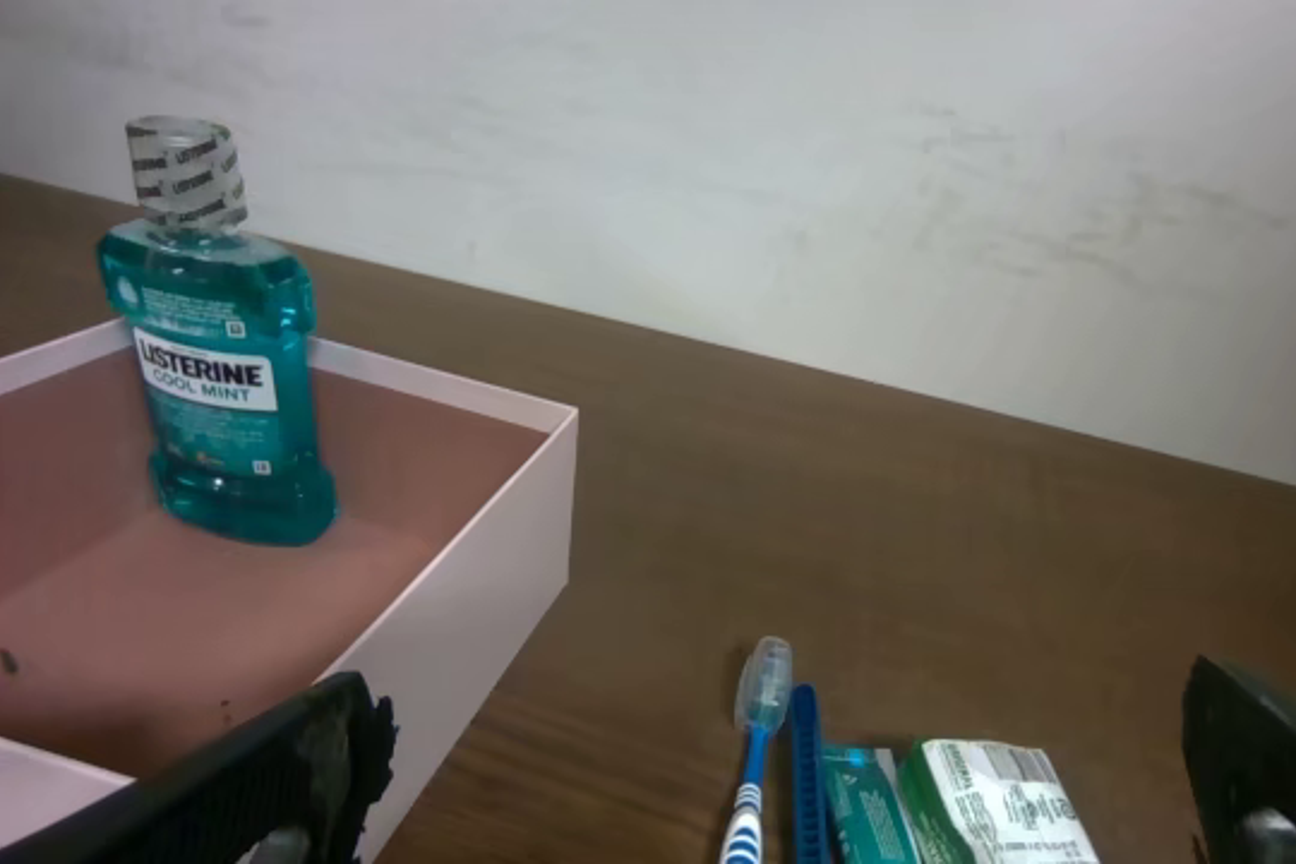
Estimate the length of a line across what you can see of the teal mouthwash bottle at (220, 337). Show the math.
Actual size ≈ 17.4 cm
Edges: (166, 117), (271, 541)
Apparent size = √((271 − 166)² + (541 − 117)²) = 437 px
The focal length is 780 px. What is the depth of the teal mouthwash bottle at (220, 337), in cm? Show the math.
Distance from the camera = focal length × actual size ÷ apparent size = 780 × 17.4 ÷ 437 = 31.1 cm
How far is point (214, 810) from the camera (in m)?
0.067
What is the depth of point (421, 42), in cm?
58.0
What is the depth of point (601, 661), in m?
0.328
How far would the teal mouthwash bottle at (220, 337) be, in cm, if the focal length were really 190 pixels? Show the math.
Distance from the camera = focal length × actual size ÷ apparent size = 190 × 17.4 ÷ 437 = 7.6 cm
